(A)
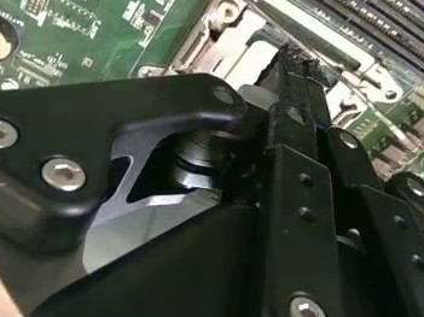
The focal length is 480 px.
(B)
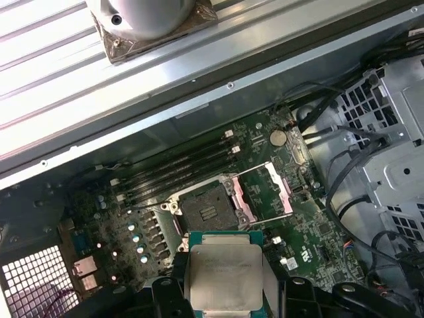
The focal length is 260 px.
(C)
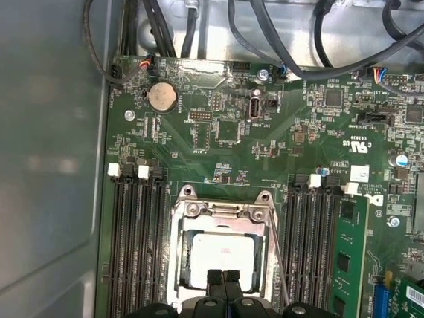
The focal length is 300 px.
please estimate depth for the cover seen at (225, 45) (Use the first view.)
192 mm.
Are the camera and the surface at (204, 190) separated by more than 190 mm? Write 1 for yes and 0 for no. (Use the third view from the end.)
0
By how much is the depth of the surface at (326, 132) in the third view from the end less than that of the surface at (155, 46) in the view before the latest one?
230 mm.
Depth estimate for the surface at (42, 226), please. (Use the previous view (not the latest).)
250 mm.
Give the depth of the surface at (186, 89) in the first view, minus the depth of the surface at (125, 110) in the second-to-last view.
-73 mm.
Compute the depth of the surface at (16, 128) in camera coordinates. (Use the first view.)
77 mm.
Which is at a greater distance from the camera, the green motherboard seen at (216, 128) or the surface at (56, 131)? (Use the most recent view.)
The green motherboard seen at (216, 128).
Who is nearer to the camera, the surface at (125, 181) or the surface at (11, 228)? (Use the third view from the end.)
The surface at (11, 228).
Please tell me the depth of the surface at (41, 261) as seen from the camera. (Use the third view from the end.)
73 mm.
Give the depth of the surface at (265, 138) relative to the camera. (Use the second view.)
325 mm.
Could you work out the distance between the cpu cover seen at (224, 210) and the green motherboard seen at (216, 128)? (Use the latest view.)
59 mm.
